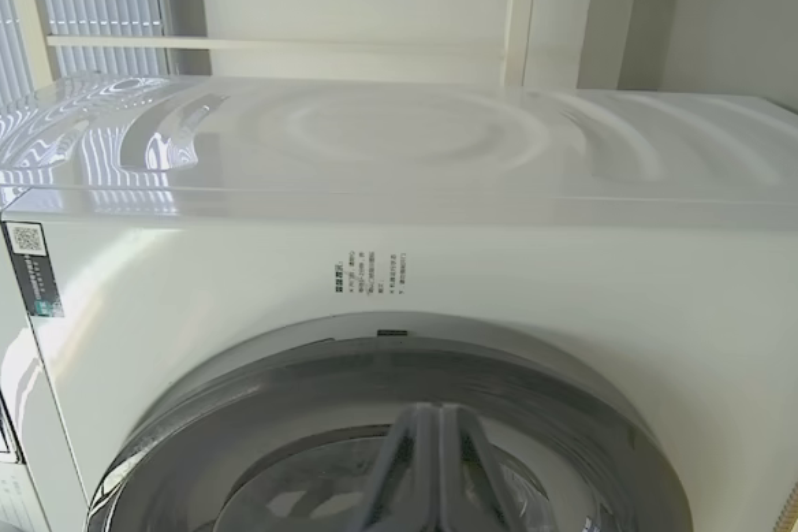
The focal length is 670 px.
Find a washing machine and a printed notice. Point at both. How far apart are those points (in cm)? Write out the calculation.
Washing machine: at (194, 266), depth: about 40.7 cm
Printed notice: at (370, 272), depth: about 41.5 cm
Difference in the image plane: about 10.8 cm
Depth difference = 41.5 - 40.7 = 0.8 cm
Straight-line distance = sqrt(difference in the image plane^2 + depth difference^2) = sqrt(10.8^2 + 0.8^2) = 10.8 cm
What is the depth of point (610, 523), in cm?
47.2
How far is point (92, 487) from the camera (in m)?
0.50
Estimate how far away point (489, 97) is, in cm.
66.9
